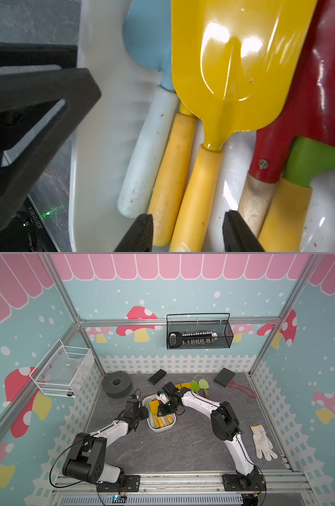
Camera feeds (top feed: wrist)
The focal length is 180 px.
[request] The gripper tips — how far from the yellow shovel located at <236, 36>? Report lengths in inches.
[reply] 3.8
